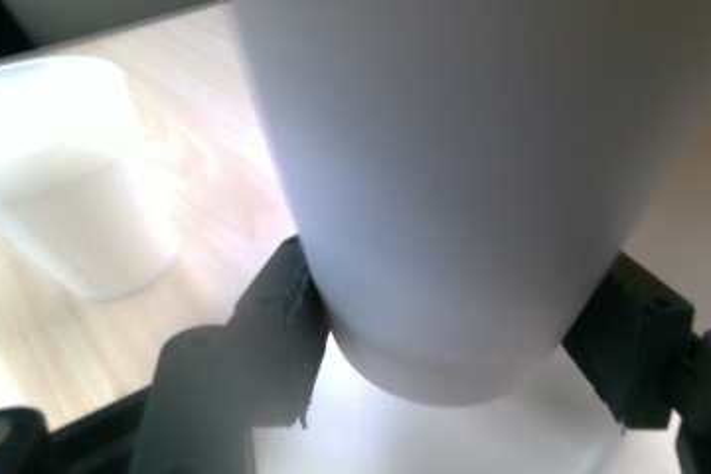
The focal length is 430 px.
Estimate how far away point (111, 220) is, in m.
0.182
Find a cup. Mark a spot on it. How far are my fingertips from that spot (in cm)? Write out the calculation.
Where the fingertips would meet: pixel (438, 261), depth: about 11.2 cm
Cup: pixel (74, 202), depth: about 16.6 cm
Forward = object depth - fingertip depth = 16.6 - 11.2 = 5.4 cm
Right of the fingertips: about -13.8 cm
Down from the fingertips: about -2.0 cm
Total distance = sqrt(forward^2 + right^2 + down^2) = sqrt(5.4^2 + (-13.8)^2 + (-2.0)^2) = 15.0 cm
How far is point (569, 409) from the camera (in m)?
0.160
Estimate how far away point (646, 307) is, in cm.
6.6
